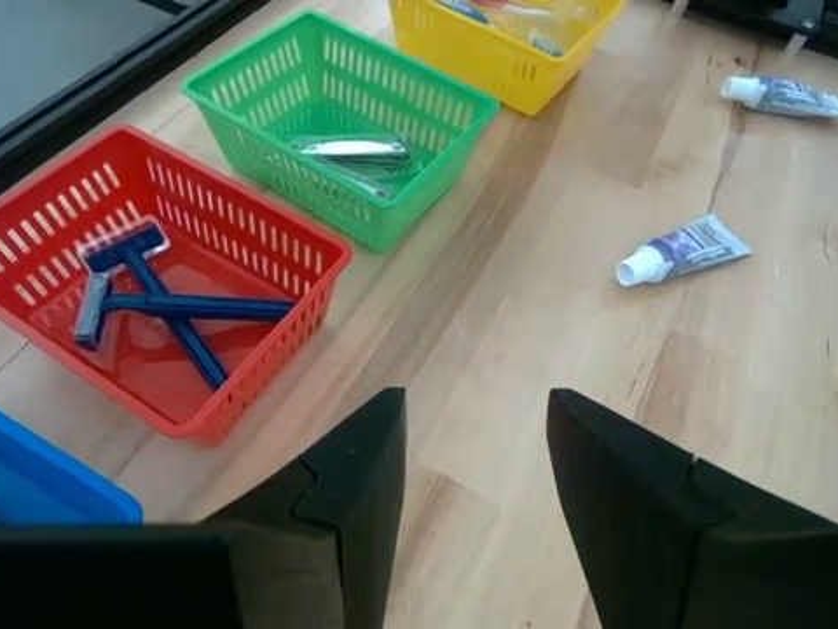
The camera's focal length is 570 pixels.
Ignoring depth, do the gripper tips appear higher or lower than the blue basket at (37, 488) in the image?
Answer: Higher.
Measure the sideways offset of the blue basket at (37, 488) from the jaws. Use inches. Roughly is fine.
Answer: Left 7 inches.
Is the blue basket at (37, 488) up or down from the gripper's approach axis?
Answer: Down.
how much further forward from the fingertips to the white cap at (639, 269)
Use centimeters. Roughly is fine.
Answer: 22 centimeters.
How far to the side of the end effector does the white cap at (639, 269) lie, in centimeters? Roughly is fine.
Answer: Right 11 centimeters.
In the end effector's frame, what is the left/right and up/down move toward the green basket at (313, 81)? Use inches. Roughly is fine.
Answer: Left 4 inches and up 3 inches.
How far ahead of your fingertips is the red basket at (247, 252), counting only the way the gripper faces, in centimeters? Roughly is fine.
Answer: 20 centimeters.
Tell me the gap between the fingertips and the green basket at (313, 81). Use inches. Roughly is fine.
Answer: 14 inches.
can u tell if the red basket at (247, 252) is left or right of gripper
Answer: Left.
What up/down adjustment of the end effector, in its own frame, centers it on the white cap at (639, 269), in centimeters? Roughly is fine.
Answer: Down 3 centimeters.
